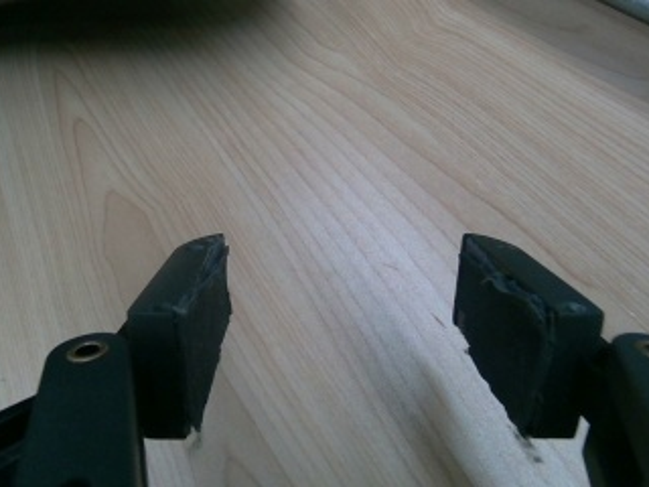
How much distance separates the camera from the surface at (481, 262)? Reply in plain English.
About 91mm.
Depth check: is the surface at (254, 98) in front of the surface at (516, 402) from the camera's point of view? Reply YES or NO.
NO.
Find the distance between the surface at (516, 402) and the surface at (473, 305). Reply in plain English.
Roughly 22mm.
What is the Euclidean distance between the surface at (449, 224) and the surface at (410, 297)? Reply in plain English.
roughly 33mm
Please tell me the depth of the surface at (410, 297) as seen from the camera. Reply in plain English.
Roughly 154mm from the viewpoint.
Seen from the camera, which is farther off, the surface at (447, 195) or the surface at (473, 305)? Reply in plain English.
The surface at (447, 195).
